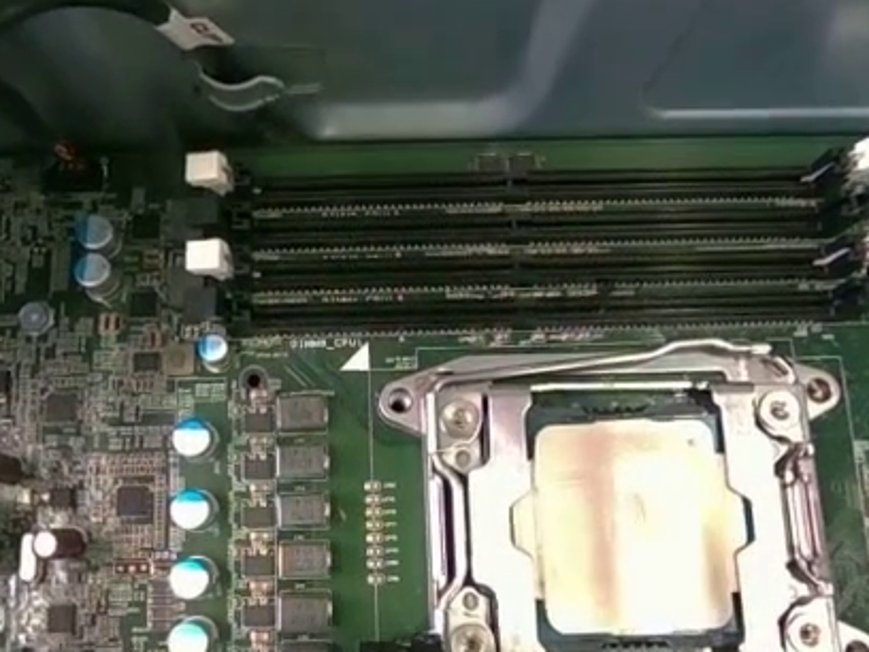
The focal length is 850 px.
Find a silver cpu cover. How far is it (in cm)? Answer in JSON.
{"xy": [631, 561], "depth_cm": 17.2}
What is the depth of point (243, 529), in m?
0.181
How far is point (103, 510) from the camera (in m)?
0.182
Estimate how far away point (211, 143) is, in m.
0.201
